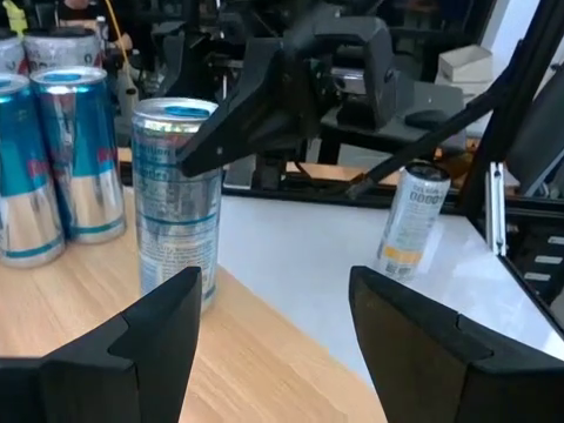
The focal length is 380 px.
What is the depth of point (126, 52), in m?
2.349
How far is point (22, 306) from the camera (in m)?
0.264
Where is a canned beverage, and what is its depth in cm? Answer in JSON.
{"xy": [173, 201], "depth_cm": 20.7}
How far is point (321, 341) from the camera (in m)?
0.434
